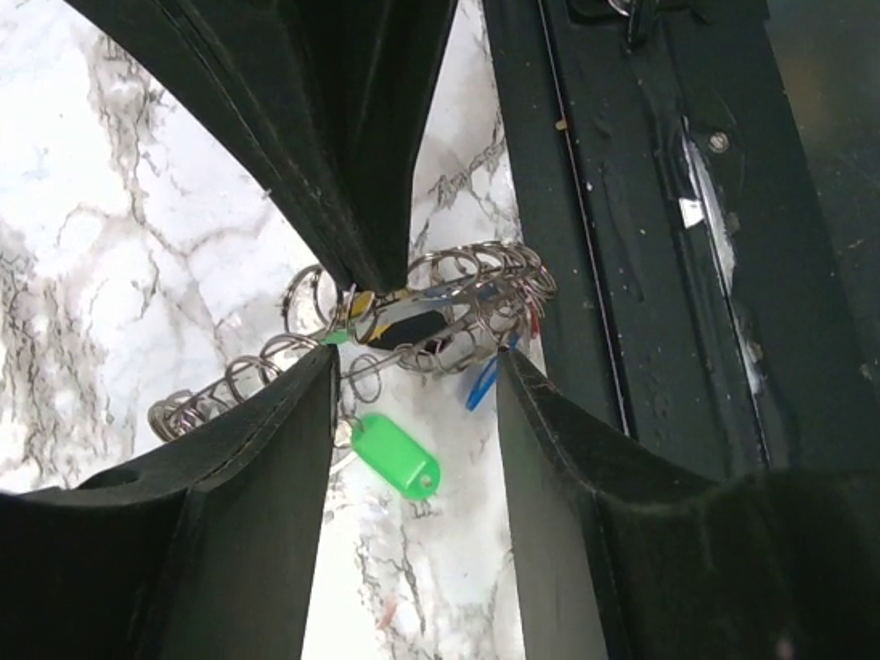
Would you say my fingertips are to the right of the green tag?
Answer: yes
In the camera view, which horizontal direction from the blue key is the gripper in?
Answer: left
